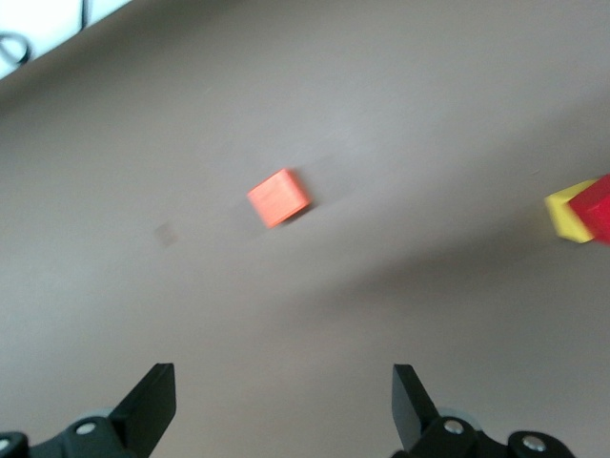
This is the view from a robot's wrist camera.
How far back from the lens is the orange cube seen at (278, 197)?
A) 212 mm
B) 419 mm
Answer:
B
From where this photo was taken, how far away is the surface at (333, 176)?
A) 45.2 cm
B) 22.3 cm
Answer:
A
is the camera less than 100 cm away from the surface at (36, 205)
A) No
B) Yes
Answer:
B
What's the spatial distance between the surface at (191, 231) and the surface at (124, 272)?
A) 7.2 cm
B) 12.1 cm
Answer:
B
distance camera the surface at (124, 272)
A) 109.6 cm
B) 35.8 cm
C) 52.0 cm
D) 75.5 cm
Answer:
C
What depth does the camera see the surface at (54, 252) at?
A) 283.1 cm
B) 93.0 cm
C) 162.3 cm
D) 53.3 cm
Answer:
D
